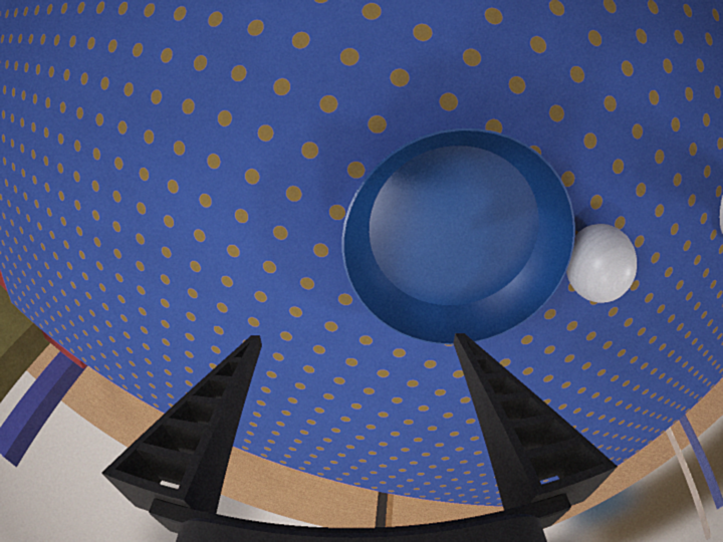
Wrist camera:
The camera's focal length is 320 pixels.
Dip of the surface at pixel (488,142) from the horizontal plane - 60 deg
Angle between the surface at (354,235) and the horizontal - 64 deg
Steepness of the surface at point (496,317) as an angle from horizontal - 67 deg
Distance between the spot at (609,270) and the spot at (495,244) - 8 cm
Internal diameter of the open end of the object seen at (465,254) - 15 cm
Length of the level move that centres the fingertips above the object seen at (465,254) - 6 cm
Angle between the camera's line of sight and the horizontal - 58 deg
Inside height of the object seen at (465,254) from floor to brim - 3 cm
